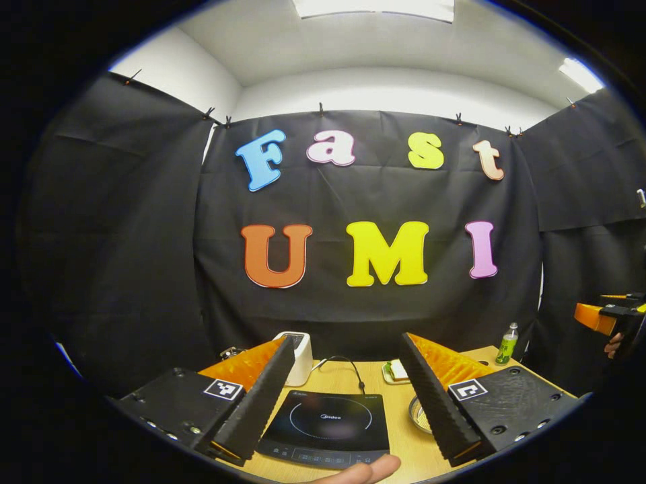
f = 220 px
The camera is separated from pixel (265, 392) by 7.9cm.
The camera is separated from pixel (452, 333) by 80.8cm.
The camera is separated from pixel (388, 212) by 89.8cm.
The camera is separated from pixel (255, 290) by 92.5cm.
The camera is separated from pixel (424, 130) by 91.9cm.
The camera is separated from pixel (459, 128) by 90.5cm.
